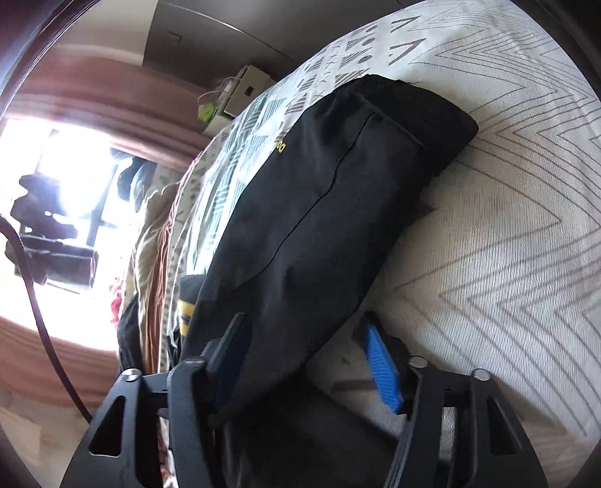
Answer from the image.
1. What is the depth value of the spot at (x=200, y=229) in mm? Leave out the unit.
415
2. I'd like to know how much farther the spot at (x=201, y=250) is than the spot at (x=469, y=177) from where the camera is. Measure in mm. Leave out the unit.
297
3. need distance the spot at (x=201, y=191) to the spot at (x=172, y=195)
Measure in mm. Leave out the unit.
474
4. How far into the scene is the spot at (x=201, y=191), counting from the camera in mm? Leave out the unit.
533
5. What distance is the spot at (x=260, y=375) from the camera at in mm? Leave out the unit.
121
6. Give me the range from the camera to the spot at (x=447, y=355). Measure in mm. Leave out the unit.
88
